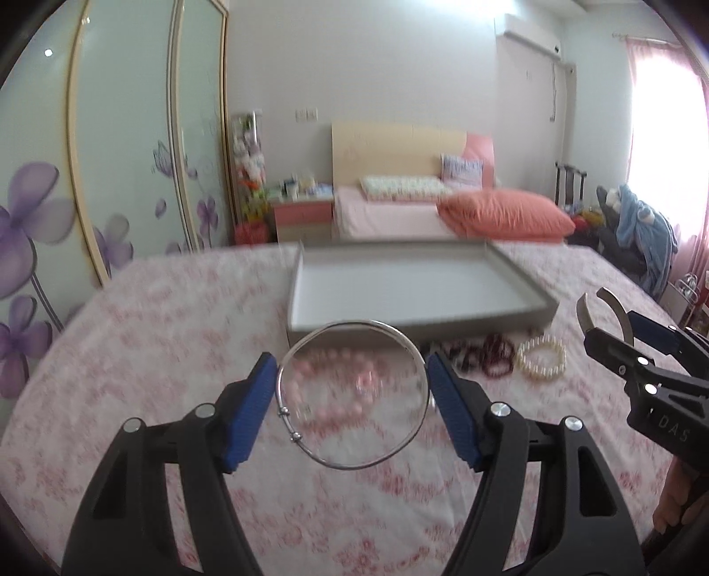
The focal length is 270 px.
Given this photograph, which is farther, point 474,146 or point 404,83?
point 474,146

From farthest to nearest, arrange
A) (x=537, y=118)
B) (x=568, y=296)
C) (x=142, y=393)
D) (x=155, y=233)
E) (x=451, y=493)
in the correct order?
(x=537, y=118)
(x=155, y=233)
(x=568, y=296)
(x=142, y=393)
(x=451, y=493)

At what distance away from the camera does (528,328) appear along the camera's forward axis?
0.28 m

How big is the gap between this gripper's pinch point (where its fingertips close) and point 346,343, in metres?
0.13

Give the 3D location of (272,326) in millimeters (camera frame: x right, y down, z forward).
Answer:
(-92, 43, 296)

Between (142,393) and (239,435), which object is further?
(142,393)

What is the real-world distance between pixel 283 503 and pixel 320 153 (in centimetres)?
229.2

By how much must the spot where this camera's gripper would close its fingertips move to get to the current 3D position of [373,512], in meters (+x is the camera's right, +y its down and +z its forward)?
(0.014, 0.112, 0.003)

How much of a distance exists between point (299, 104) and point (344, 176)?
731mm

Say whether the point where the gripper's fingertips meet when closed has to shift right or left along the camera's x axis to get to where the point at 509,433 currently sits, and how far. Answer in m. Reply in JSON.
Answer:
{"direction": "right", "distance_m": 0.044}

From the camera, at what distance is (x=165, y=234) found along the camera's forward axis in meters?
1.13

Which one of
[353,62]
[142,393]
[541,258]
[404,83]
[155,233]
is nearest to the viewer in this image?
[142,393]

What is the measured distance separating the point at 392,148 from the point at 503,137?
3.929 ft

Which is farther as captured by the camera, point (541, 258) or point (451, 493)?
point (541, 258)

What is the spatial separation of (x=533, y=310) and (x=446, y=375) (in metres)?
0.24

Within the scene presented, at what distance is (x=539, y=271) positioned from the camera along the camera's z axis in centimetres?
41.6

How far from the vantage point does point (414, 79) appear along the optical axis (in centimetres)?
175.8

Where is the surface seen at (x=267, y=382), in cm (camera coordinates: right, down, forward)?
(-3.4, 3.6, 9.9)

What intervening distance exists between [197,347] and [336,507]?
220mm

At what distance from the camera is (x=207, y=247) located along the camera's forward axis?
163.9 cm

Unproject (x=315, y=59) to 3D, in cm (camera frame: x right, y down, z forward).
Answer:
(-30.5, -184.8, 159.7)

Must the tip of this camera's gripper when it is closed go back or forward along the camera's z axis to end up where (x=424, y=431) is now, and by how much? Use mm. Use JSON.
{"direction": "forward", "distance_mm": 58}

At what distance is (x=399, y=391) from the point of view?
0.22m

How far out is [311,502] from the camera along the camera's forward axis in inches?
5.48

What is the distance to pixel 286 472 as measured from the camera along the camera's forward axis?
0.16 meters

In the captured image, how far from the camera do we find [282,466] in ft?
0.53

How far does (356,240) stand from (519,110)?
2.81 meters
